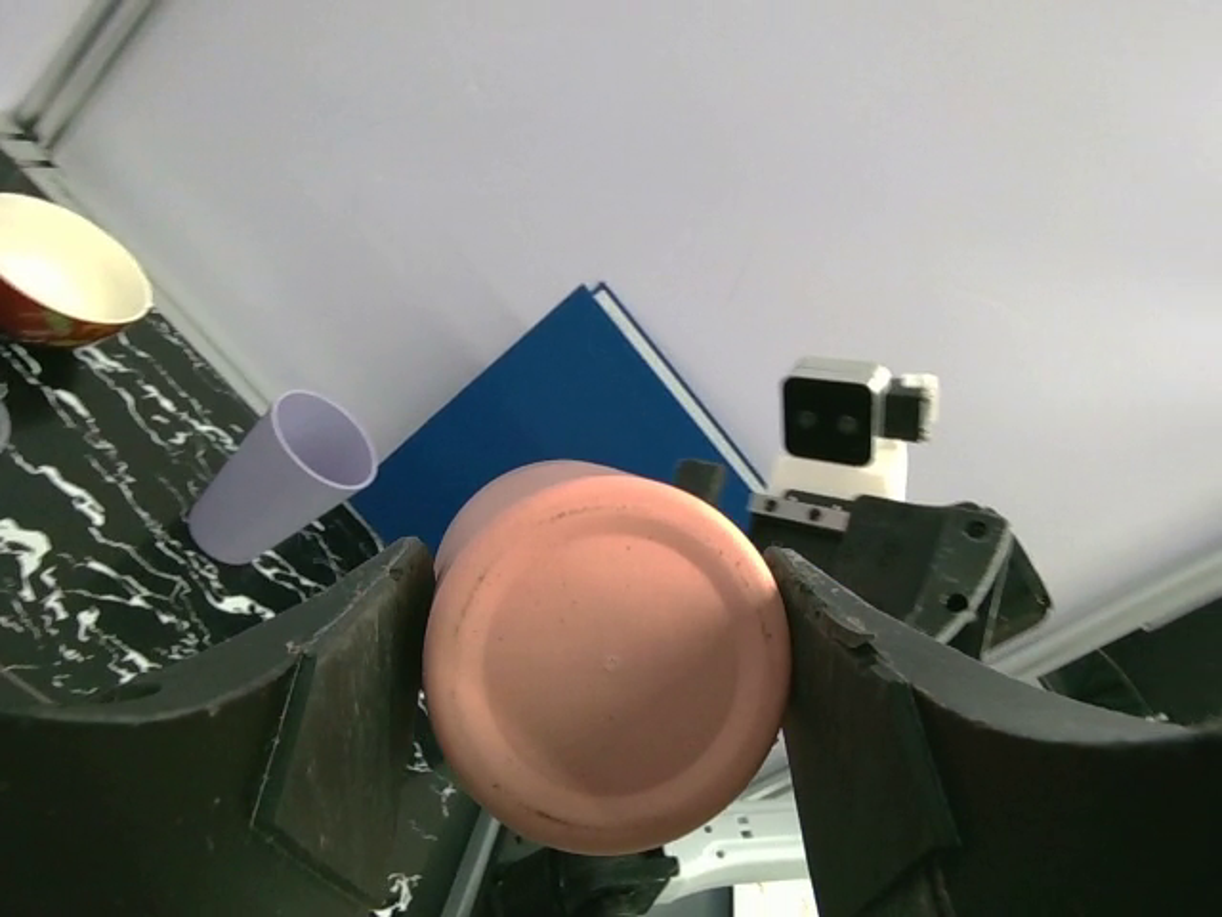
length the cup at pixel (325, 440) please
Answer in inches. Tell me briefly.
I'd put the cup at pixel (325, 440) at 5.8 inches.

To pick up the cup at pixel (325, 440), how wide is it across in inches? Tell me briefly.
It's about 2.9 inches across.

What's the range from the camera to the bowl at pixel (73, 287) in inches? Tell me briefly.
Roughly 21.0 inches.

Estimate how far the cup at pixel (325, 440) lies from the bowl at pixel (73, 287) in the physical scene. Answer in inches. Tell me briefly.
Looks like 8.2 inches.

